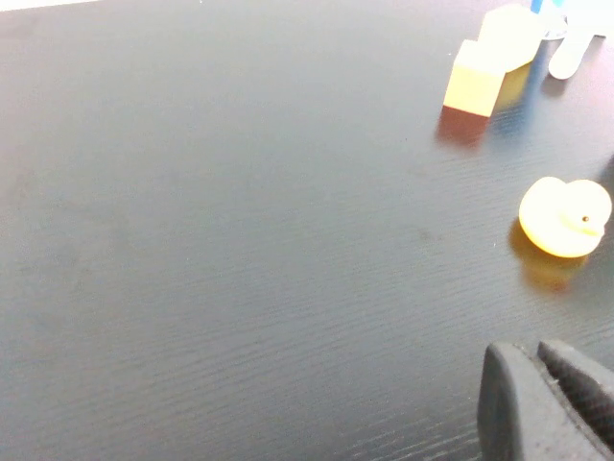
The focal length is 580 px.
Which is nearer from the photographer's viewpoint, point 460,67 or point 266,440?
point 266,440

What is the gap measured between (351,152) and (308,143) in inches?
1.21

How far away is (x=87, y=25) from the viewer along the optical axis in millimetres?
506

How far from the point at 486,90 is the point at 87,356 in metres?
0.322

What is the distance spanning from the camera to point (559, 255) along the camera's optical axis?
0.343 meters

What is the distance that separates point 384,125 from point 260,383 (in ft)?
0.752

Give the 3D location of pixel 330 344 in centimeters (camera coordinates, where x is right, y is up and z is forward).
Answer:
(1.1, -5.4, 29.0)

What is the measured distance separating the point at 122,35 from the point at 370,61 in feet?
0.692

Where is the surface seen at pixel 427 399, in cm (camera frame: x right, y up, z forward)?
(5.5, -7.6, 27.3)

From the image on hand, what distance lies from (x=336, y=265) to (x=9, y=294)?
171 mm

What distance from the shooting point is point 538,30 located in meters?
0.477

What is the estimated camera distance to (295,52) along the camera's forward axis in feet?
1.626

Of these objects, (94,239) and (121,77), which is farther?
(121,77)

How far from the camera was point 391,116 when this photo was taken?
1.432ft

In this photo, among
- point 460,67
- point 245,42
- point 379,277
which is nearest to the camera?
point 379,277

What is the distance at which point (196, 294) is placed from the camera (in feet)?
1.007

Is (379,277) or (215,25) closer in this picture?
(379,277)

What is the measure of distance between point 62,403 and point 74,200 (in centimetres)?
13.6

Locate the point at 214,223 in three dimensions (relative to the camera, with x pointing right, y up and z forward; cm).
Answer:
(-5.6, 0.8, 34.5)

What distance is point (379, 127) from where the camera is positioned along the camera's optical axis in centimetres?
42.6

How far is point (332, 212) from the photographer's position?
35.8cm

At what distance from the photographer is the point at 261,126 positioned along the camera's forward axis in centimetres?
41.7

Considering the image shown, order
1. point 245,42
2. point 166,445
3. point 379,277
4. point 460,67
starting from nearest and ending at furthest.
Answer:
1. point 166,445
2. point 379,277
3. point 460,67
4. point 245,42
